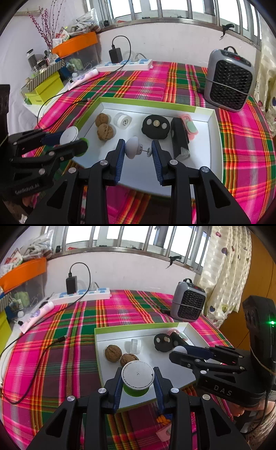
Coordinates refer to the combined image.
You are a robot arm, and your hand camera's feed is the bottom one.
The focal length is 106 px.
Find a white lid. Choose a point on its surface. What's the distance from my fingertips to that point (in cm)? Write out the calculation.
Where the fingertips would meet: pixel (137, 370), depth ≈ 13.1 cm
White lid: pixel (137, 375), depth ≈ 10.3 cm
Ahead = object depth − fingertip depth = 10.3 − 13.1 = -2.8 cm
Right of the fingertips ≈ 0.0 cm
Down from the fingertips ≈ -0.2 cm
Total distance = √(ahead² + right² + down²) = √((-2.8)² + 0.0² + (-0.2)²) = 2.8 cm
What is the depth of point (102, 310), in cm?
29.7
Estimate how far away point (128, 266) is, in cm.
43.4
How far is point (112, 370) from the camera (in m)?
0.171
